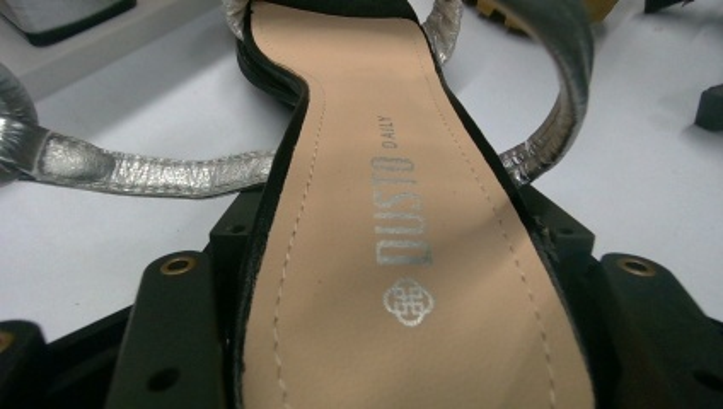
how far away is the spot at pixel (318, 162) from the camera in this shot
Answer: 0.08 m
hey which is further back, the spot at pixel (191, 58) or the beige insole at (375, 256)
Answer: the spot at pixel (191, 58)
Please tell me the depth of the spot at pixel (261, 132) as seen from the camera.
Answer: 0.16 m
